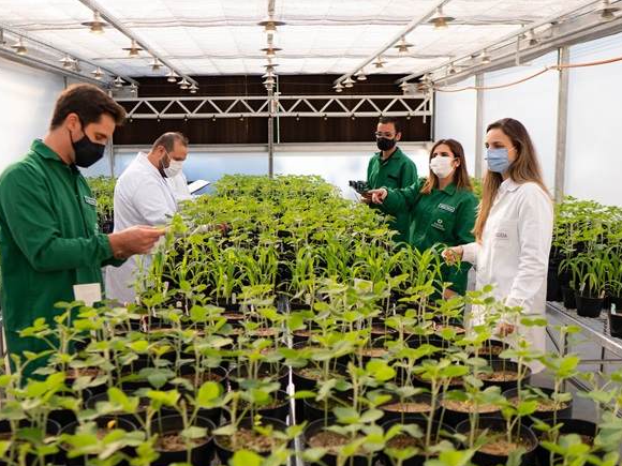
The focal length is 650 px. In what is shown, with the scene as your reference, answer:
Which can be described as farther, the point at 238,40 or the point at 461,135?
the point at 461,135

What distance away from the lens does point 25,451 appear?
3.94ft

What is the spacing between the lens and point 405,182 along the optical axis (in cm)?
552

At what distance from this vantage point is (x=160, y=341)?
81.6 inches

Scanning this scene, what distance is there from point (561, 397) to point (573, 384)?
2.85 metres

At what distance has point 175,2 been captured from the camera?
5.70 meters

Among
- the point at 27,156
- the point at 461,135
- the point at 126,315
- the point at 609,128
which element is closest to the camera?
the point at 126,315

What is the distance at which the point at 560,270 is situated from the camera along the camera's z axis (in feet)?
13.8

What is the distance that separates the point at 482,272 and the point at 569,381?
1485 mm

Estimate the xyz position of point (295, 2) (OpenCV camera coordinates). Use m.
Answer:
(-0.14, -2.04, 5.73)

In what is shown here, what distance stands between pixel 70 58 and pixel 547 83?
6.39 meters

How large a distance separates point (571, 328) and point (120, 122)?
1.79 metres

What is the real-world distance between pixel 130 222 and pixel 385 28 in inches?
163

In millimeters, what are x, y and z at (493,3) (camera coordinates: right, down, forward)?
(1655, -2081, 5934)

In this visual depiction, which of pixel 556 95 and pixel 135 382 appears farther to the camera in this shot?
pixel 556 95

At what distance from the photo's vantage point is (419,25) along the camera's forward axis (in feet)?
22.6

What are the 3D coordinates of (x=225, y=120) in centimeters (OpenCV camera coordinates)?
(-175, -230, 1321)

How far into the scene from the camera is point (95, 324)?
1702mm

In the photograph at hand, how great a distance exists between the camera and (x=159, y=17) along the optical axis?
6.40m

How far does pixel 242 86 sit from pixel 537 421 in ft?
40.2

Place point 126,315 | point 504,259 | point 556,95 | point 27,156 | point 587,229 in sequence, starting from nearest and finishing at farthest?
point 126,315, point 27,156, point 504,259, point 587,229, point 556,95

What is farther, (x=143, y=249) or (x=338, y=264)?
(x=338, y=264)

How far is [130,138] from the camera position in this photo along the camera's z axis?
520 inches
